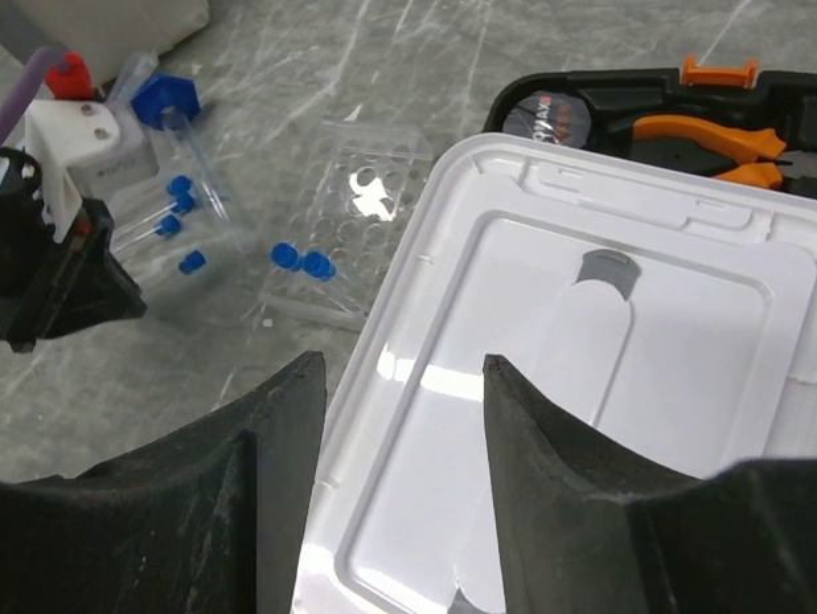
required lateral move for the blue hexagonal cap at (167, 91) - left
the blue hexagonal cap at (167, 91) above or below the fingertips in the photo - above
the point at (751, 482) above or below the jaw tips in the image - below
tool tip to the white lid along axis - 67 millimetres
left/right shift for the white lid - 136 millimetres to the right
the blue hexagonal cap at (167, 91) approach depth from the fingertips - 329 millimetres
